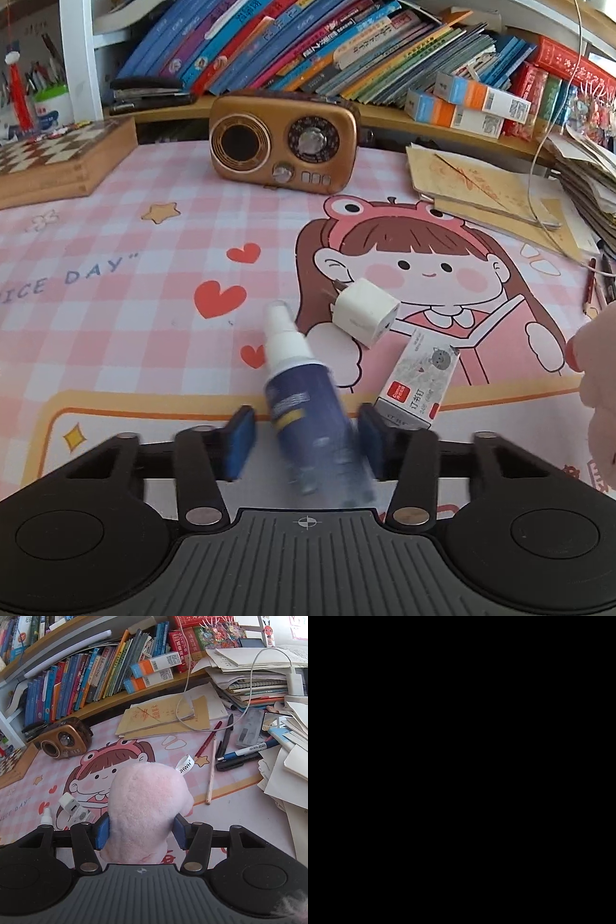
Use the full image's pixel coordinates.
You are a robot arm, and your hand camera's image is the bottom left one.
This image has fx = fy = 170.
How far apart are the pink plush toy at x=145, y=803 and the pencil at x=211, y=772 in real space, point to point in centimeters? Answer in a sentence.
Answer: The pencil at x=211, y=772 lies at a distance from the pink plush toy at x=145, y=803 of about 15.6 cm.
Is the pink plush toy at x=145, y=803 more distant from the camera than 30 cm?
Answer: No
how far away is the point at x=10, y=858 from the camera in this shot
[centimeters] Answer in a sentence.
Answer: In camera coordinates, the point at x=10, y=858 has a depth of 4.5 cm.
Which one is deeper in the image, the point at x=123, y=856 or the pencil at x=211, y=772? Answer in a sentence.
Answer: Of the pencil at x=211, y=772 and the point at x=123, y=856, the one sitting further away is the pencil at x=211, y=772.
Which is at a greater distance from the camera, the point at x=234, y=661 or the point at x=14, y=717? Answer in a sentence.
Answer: Of the point at x=234, y=661 and the point at x=14, y=717, the camera is farther from the point at x=14, y=717.
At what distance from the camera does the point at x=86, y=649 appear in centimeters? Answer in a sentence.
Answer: From the look of it, the point at x=86, y=649 is 42.5 cm from the camera.
